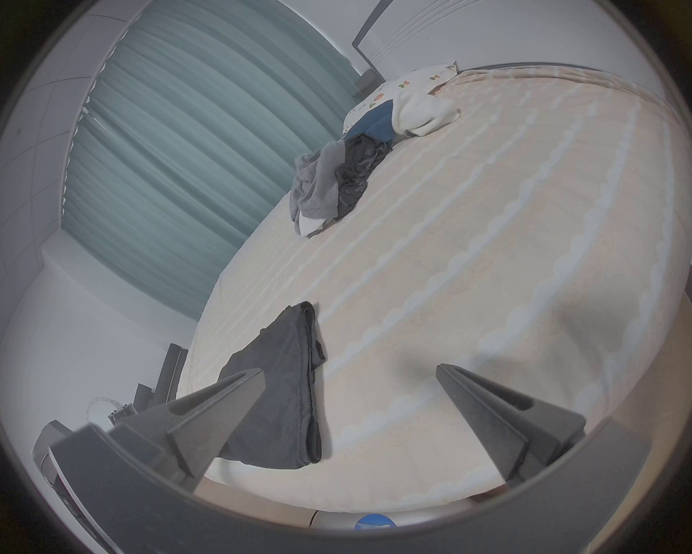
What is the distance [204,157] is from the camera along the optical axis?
1120mm

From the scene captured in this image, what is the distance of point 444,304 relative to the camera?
15.4 centimetres

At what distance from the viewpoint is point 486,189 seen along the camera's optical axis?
17.5 centimetres

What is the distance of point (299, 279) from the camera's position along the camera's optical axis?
363mm

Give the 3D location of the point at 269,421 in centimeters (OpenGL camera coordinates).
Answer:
(-9.9, -18.8, -19.7)

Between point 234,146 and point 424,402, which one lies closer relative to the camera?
point 424,402

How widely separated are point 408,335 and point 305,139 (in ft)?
5.272

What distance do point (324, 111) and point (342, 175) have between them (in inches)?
50.90

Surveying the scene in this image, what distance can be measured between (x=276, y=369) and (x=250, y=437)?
0.114 meters

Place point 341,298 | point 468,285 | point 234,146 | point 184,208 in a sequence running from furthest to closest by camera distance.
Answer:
point 184,208 → point 234,146 → point 341,298 → point 468,285

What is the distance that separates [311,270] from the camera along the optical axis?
0.351 m

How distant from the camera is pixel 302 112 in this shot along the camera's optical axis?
1102mm

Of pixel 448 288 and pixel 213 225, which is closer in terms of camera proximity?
pixel 448 288

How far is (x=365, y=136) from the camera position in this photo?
1.275 ft

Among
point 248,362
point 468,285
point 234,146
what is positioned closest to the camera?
point 468,285

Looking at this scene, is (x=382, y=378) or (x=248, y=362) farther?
(x=248, y=362)

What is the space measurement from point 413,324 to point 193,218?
2020 millimetres

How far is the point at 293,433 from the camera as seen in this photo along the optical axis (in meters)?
0.165

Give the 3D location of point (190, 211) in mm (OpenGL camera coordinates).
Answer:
(-1427, 602, -1355)

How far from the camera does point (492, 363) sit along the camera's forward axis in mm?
104

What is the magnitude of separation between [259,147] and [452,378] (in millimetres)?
1709

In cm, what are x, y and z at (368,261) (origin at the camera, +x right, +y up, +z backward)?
(3.2, 2.2, -25.4)

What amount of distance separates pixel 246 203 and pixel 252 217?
14.0 centimetres
